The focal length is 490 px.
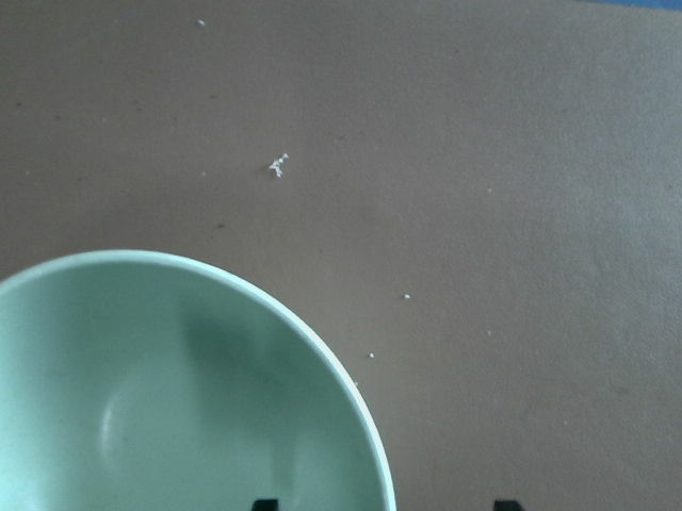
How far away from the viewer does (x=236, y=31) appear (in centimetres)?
17.9

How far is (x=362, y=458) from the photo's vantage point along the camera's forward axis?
0.131 metres

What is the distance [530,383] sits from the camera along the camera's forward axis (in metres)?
0.171

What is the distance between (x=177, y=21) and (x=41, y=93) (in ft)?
0.191

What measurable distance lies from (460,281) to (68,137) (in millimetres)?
153

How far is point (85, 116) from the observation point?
7.21 inches

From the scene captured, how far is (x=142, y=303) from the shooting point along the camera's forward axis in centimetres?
14.9

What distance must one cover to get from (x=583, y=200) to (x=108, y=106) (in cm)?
17.4

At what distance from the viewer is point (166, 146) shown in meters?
0.181

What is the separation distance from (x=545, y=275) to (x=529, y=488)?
74 mm

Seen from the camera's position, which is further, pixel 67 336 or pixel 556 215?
pixel 556 215

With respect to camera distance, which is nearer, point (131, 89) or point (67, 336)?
point (67, 336)

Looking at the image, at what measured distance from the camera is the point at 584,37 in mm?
170

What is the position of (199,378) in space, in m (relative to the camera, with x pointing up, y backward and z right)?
(-0.044, -0.172, -0.050)

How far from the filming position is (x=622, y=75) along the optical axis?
6.67 inches

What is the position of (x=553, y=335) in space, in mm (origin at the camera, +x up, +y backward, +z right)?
(-28, -170, 73)

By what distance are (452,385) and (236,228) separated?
0.095 metres

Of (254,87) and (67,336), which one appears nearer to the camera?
(67,336)

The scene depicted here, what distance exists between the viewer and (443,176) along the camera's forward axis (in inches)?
6.83

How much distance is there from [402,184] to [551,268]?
0.059m

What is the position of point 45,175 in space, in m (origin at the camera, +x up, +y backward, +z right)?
(0.030, -0.184, -0.111)
